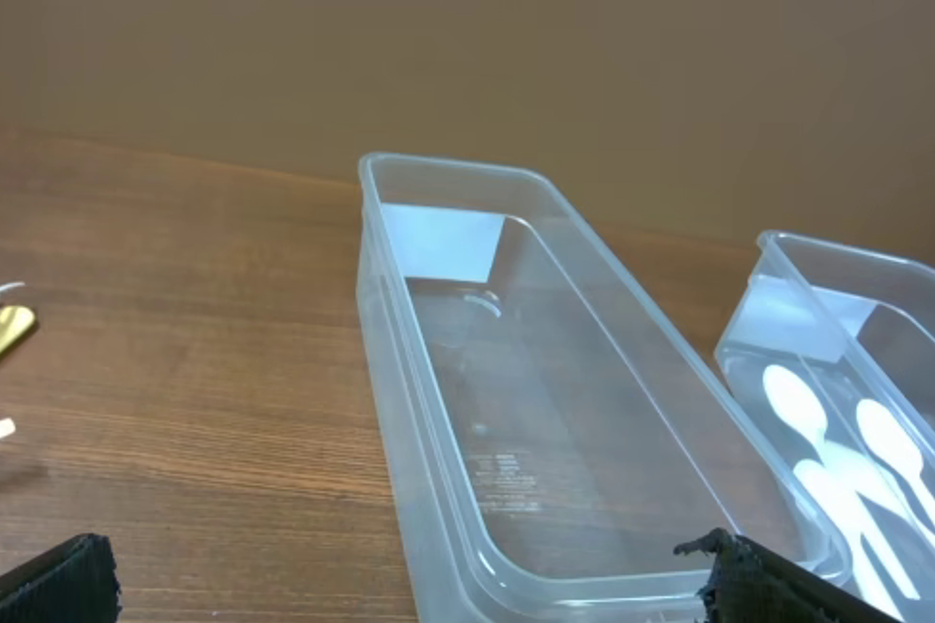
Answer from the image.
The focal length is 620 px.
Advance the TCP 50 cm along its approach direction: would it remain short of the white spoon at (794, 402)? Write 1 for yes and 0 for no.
0
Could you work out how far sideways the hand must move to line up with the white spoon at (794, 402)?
right by 26.2 cm
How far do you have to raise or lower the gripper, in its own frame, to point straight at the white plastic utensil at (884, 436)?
down by 15.5 cm
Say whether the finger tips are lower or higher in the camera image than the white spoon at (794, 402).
lower
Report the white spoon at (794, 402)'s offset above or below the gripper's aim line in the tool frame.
down by 15.1 cm
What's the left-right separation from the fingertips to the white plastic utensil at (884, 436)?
right by 30.3 cm
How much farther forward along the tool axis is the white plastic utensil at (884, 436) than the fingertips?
26.1 cm
